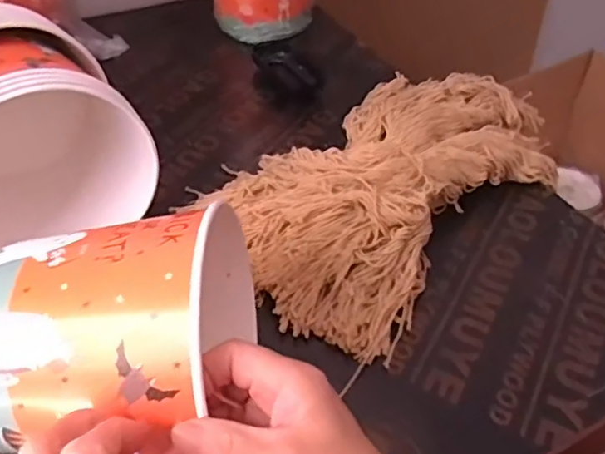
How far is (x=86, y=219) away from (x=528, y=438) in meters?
0.37

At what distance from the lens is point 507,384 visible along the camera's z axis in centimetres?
45.4

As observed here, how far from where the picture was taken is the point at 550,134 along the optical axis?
134.0cm

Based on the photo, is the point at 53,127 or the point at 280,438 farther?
the point at 53,127

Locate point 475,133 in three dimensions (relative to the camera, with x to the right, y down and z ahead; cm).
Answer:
(17.0, -9.1, 60.2)

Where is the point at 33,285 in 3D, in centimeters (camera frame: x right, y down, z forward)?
(-14.5, 3.2, 33.5)

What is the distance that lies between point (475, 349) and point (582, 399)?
81 millimetres

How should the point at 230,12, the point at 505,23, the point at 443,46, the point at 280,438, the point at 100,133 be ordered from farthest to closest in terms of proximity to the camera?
the point at 443,46
the point at 505,23
the point at 230,12
the point at 100,133
the point at 280,438

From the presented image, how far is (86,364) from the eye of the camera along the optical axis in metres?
0.32

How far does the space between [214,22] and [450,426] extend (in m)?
0.64

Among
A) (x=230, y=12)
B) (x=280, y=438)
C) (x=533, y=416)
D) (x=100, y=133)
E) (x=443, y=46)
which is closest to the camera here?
(x=280, y=438)

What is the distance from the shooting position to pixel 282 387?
308 mm

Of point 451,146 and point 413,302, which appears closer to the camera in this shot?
point 413,302

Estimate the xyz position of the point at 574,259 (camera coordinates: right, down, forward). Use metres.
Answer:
(0.242, 0.029, 0.546)

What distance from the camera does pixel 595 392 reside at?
0.45 meters

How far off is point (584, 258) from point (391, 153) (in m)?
0.20

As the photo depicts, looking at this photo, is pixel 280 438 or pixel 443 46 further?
pixel 443 46

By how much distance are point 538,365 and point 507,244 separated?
0.13 m

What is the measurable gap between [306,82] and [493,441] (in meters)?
0.46

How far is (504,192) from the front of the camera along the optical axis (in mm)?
608

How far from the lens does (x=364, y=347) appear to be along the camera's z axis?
467mm

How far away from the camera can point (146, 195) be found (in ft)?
1.71

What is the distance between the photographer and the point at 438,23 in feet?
5.26
